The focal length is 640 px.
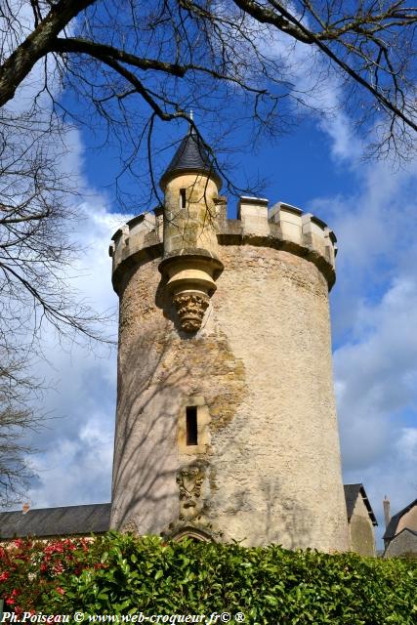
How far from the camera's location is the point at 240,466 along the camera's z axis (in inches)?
386

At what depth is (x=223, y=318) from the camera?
35.1 feet

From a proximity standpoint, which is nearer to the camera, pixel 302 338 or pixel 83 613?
pixel 83 613

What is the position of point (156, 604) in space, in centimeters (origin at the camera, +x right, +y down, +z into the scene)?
(-42, 239, 525)

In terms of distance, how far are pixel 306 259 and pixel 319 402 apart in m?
2.67

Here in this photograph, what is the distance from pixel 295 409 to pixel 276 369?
2.36 ft

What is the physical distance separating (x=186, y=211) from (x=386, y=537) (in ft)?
119

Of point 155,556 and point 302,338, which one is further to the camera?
point 302,338

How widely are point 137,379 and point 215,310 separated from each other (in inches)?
72.8

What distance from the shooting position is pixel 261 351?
10.6 meters

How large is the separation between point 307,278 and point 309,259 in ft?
1.41

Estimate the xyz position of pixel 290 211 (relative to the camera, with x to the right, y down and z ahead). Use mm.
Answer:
(1514, -1865, 11812)

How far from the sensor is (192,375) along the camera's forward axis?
10.5 meters

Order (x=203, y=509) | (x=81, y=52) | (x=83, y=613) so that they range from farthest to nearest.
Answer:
1. (x=203, y=509)
2. (x=81, y=52)
3. (x=83, y=613)

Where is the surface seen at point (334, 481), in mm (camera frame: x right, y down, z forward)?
(2154, 2897, 10945)

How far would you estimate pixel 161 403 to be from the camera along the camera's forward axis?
1059 cm

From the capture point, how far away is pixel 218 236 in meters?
11.2

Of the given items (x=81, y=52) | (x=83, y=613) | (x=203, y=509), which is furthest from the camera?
(x=203, y=509)

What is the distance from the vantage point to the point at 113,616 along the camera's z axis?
16.4 ft

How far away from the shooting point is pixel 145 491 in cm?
1025

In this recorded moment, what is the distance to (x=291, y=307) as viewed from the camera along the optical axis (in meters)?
11.2

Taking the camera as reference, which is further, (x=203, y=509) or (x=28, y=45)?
(x=203, y=509)

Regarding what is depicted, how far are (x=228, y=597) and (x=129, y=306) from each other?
686 cm
